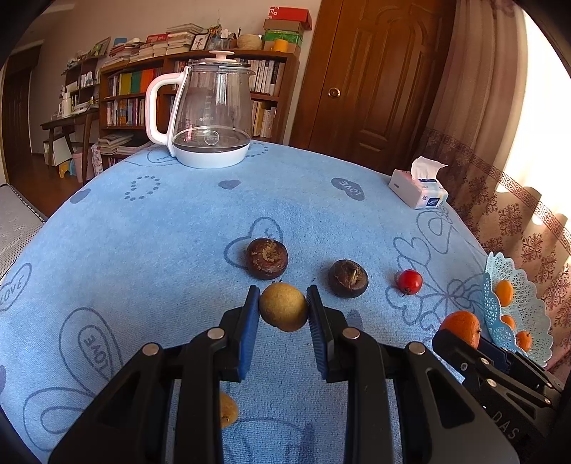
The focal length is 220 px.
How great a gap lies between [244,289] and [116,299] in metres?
0.117

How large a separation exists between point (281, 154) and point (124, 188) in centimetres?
31.3

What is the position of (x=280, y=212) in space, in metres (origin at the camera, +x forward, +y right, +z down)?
(0.282, -0.004, -0.030)

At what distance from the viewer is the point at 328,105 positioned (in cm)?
115.7

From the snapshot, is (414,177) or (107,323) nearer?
(107,323)

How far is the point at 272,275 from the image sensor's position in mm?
193

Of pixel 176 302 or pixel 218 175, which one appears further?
pixel 218 175

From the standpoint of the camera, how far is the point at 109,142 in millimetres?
1261

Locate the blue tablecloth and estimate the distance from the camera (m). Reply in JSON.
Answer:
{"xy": [143, 232], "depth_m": 0.203}

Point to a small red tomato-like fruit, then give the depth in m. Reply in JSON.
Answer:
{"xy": [409, 282], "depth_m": 0.206}

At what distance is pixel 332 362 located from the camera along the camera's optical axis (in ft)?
0.219

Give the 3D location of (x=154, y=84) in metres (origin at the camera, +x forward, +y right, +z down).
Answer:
(0.246, -0.209, -0.246)

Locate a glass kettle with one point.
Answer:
(202, 118)

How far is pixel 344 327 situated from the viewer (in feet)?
0.273

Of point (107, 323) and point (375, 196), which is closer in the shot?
point (107, 323)

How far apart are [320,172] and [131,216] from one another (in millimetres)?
336

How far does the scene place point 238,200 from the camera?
28.2 cm

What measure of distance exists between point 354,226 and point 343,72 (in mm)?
1235

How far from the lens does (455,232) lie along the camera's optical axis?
1.156 ft

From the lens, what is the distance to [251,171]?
1.162 ft

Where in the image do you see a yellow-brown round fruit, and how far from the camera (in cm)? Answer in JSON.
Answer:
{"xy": [284, 311], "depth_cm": 10.6}
